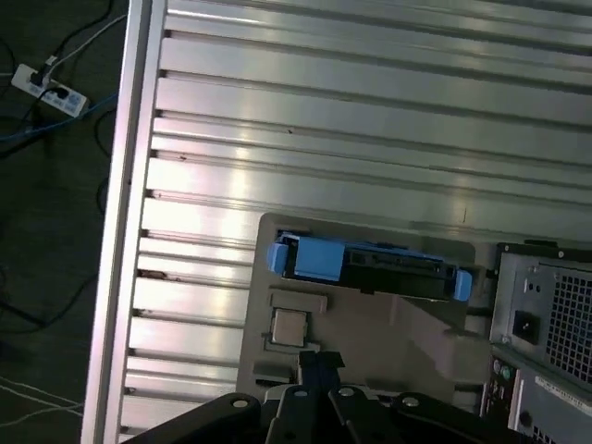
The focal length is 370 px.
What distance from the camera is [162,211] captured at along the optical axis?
362mm

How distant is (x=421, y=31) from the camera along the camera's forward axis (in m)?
0.366

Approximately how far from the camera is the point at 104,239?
35.9 centimetres

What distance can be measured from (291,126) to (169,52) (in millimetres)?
141

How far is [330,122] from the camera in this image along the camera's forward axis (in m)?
0.365

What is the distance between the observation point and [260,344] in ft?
1.164

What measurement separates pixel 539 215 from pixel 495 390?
181 millimetres

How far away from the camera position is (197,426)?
9.8 centimetres

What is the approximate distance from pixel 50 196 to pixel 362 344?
3.945 feet

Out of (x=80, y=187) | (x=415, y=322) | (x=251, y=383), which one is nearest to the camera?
(x=415, y=322)

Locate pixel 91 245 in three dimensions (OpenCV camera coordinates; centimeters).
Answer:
(-66.3, 5.9, 118.5)

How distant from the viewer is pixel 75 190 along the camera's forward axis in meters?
1.178

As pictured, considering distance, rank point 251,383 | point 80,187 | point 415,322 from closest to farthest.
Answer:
point 415,322 → point 251,383 → point 80,187

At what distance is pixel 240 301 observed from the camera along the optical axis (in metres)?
0.365

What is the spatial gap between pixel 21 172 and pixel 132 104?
3.561ft

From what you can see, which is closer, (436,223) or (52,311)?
(436,223)

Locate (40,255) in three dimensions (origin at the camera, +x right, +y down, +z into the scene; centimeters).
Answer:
(-82.8, 9.2, 118.0)

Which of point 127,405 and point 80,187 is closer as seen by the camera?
point 127,405

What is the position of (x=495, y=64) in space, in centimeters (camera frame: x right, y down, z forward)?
(20.4, -16.6, 36.8)

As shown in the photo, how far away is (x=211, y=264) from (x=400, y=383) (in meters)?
0.222

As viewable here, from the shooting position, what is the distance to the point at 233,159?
365mm

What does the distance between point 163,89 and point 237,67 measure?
0.077 metres

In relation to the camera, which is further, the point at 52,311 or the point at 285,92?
the point at 52,311
